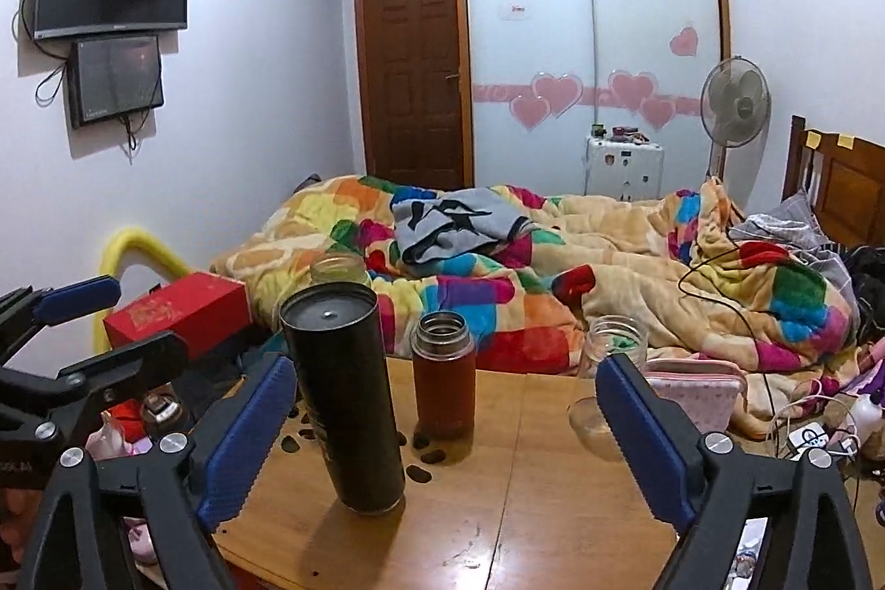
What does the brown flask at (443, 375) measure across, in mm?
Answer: roughly 59 millimeters
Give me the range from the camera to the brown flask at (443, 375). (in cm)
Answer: The brown flask at (443, 375) sits about 36.1 centimeters away.
